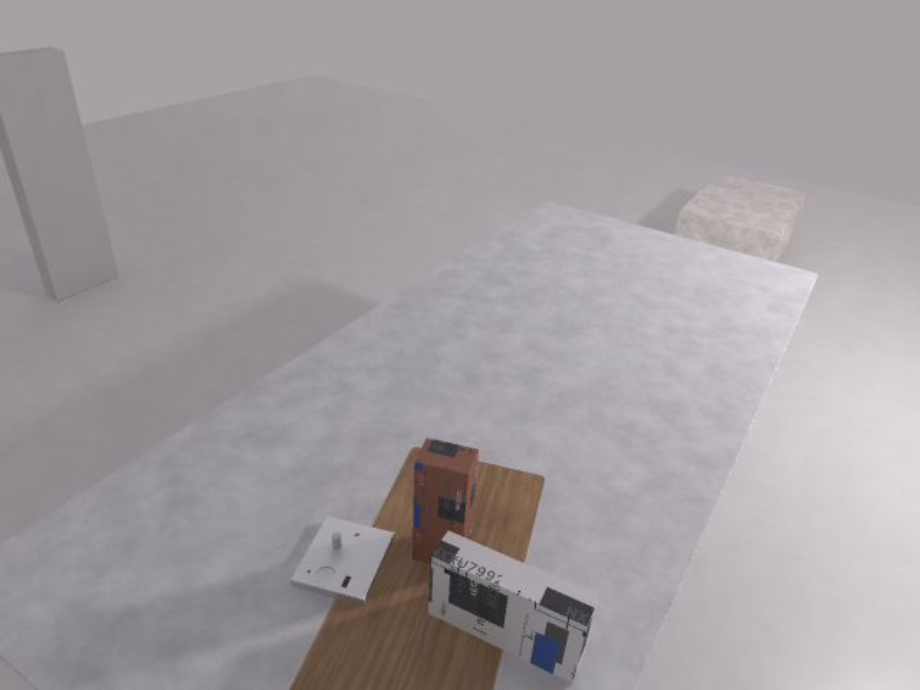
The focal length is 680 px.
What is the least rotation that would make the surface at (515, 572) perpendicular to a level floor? Around 90°.
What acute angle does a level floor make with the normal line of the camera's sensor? Around 33°.
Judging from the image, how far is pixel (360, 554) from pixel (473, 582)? Around 23.0 cm.
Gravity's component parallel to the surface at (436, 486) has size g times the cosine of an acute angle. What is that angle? Around 0°.
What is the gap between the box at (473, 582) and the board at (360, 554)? Around 9.3 cm.
